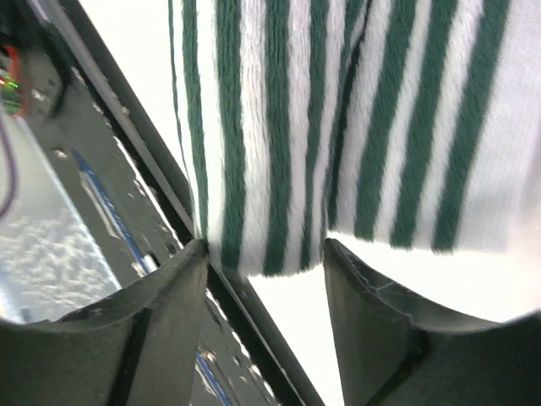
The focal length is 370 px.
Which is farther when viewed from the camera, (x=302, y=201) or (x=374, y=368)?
(x=302, y=201)

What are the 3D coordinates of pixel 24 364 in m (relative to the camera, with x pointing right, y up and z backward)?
(-0.028, -0.018, -0.041)

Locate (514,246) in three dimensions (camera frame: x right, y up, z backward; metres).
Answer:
(0.103, -0.018, -0.153)

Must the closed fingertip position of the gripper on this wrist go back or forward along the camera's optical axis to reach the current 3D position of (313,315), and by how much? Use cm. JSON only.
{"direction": "forward", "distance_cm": 8.1}

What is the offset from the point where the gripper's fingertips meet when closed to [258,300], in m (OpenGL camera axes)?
(-0.006, -0.052, -0.108)

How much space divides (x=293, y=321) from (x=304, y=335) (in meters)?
0.011

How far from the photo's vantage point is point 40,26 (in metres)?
0.302

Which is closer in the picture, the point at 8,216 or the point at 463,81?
the point at 463,81

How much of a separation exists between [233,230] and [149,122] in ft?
0.543

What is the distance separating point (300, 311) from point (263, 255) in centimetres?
10.8

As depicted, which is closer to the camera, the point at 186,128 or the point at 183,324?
the point at 183,324

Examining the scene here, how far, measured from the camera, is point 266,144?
0.129m

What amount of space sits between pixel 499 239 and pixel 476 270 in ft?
0.096

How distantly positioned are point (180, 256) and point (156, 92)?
0.554ft

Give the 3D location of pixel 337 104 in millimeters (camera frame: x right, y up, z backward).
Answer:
(27, 39, -146)

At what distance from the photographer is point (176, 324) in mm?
93

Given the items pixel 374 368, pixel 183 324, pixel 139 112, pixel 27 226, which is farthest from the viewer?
pixel 27 226

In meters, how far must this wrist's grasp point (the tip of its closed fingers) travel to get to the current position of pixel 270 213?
0.018

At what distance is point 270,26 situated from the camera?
118mm

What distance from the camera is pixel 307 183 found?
140mm

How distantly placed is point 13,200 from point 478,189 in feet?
1.683

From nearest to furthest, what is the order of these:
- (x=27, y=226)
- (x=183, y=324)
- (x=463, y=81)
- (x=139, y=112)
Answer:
(x=183, y=324)
(x=463, y=81)
(x=139, y=112)
(x=27, y=226)

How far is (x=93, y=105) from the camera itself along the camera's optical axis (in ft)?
0.968

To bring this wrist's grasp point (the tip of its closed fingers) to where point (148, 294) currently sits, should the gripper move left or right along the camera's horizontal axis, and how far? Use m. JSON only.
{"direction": "left", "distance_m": 0.027}

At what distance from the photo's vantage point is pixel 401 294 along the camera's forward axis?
3.50 inches

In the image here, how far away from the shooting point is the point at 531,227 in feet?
0.486

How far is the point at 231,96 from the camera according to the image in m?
0.125
